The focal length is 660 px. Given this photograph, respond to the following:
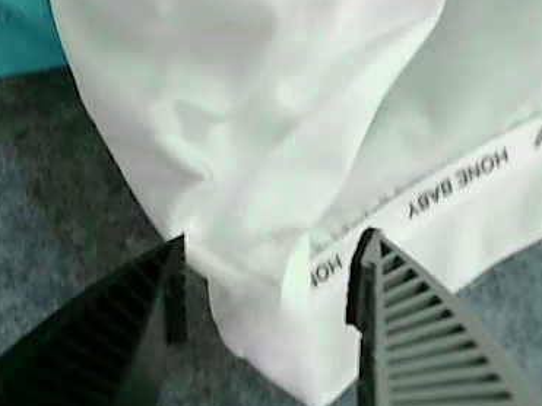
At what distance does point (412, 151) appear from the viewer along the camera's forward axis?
0.17 m

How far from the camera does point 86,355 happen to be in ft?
0.31

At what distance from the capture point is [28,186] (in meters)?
0.16

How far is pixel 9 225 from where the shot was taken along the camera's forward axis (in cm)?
15.9

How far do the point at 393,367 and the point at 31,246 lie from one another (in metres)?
0.10

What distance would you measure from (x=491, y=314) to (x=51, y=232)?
4.31 inches

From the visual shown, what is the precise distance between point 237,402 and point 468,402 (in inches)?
3.43

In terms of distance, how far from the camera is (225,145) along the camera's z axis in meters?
0.13

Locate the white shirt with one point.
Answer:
(342, 27)

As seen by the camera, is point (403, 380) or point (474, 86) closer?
point (403, 380)

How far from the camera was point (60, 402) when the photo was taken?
8.6 cm

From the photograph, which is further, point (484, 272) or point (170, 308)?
point (484, 272)

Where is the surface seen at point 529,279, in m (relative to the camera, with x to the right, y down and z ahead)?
(0.063, 0.019, 0.173)

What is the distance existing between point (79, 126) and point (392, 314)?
3.73 inches

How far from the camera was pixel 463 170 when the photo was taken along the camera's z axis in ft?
0.55

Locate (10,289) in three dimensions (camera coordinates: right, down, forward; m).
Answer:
(-0.063, 0.021, 0.159)

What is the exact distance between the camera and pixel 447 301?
105 millimetres
